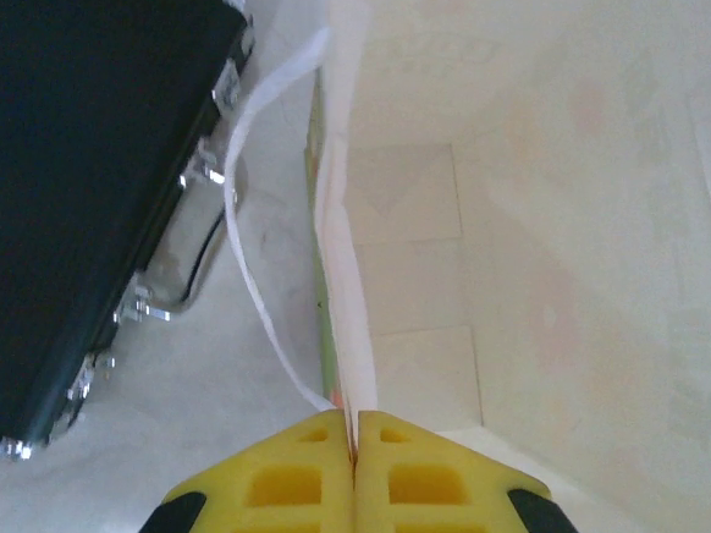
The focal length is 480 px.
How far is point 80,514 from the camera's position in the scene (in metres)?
0.32

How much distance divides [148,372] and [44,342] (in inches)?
3.15

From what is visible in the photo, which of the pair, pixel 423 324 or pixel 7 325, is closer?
pixel 7 325

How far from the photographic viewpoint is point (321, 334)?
338 mm

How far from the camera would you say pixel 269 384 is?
338 mm

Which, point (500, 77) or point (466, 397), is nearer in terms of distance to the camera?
point (500, 77)

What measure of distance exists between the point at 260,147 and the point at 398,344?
0.17 m

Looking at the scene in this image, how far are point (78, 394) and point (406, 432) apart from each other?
10.55 inches

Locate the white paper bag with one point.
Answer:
[551,207]

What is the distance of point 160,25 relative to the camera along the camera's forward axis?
0.27m

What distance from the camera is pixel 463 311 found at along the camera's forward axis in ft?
1.05

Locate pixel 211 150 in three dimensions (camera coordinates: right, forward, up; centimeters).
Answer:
(-9.6, 31.9, 7.8)

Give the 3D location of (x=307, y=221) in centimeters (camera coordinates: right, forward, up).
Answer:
(-3.5, 34.6, 3.2)

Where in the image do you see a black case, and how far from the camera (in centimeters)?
(89,182), 26.5 centimeters

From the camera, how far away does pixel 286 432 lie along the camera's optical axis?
0.266 ft

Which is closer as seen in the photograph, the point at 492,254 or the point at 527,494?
the point at 527,494

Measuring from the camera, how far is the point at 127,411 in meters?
0.32

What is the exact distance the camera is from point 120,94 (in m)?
0.27

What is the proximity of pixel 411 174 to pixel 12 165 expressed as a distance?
0.766 feet
